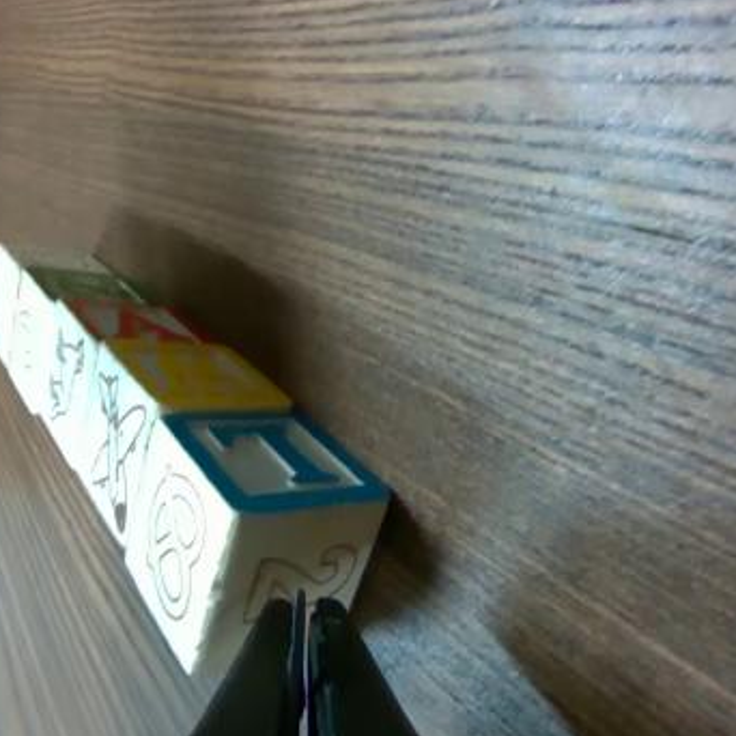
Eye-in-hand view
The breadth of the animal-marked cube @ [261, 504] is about 43 mm.
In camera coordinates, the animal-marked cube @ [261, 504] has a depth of 99 mm.
